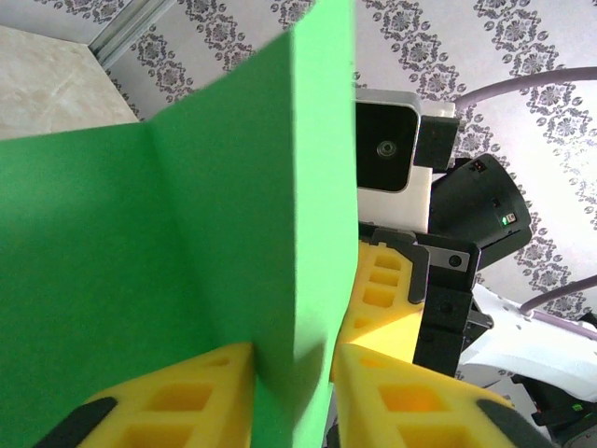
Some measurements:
How far in the gripper's pointing direction does the green paper @ (156, 193) lie beyond the fingertips? approx. 4.7 centimetres
What's the left-right separation from the fingertips to the green paper @ (156, 193)? 4.7 centimetres left
Does pointing the jaws straight at the green paper @ (156, 193) require an upward or a downward shift in the gripper camera image? up
